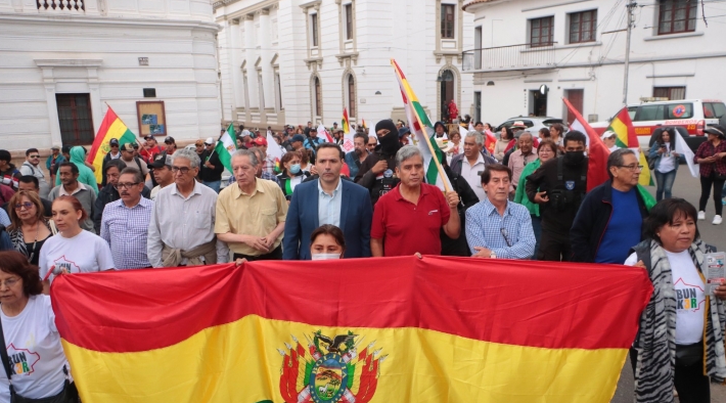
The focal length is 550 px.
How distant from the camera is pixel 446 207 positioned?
14.7ft

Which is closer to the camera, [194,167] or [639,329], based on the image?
[639,329]

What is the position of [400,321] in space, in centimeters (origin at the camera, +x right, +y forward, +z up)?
(23, 341, -75)

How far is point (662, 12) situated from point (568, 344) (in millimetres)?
24093

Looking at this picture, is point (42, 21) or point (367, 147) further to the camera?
point (42, 21)

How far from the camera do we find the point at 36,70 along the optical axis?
641 inches

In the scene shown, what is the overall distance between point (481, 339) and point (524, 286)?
1.35 ft

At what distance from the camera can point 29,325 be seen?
130 inches

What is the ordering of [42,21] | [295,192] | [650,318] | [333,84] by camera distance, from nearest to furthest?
[650,318] < [295,192] < [42,21] < [333,84]

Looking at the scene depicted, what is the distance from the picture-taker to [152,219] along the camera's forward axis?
4778mm

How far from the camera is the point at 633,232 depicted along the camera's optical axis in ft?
14.1

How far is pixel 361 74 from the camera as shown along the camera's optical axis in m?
32.5

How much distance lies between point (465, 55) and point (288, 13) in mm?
13189

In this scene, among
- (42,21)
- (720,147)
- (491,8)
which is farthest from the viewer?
(491,8)

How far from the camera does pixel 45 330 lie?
3.35 metres

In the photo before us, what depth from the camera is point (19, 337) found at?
327 centimetres

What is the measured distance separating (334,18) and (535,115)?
1416 centimetres

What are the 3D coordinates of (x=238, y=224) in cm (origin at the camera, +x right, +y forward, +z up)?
(-111, 486, -20)

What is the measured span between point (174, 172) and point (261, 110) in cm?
4089

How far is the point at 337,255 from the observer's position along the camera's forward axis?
12.9 ft

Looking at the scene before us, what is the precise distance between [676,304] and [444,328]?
1.36 m

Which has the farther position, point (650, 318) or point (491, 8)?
point (491, 8)

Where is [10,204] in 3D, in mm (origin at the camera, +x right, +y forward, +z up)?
(-3126, 4830, -23)
